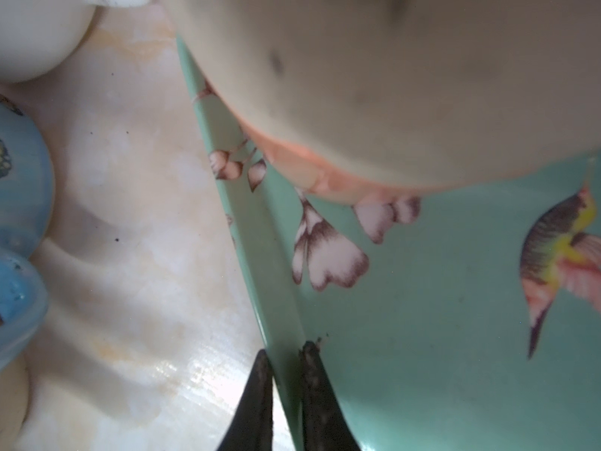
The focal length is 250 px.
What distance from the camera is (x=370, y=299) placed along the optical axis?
102 millimetres

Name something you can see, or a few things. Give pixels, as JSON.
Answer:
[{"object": "tray", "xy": [248, 234]}]

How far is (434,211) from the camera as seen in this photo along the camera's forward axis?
0.325 feet

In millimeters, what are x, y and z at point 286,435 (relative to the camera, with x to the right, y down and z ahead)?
(-6, 82, 110)

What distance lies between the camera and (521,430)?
0.099m

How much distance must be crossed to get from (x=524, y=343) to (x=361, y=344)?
5.7 centimetres

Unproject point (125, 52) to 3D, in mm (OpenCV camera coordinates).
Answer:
(-78, -72, 105)

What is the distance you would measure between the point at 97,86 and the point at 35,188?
0.160 ft

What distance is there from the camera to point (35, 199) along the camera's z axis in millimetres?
97

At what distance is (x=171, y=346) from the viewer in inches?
4.34

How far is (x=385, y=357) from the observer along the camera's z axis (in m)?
0.102

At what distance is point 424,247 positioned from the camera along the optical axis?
0.327 feet

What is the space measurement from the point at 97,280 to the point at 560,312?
184 mm

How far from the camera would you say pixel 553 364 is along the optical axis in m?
0.098

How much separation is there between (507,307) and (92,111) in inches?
7.31
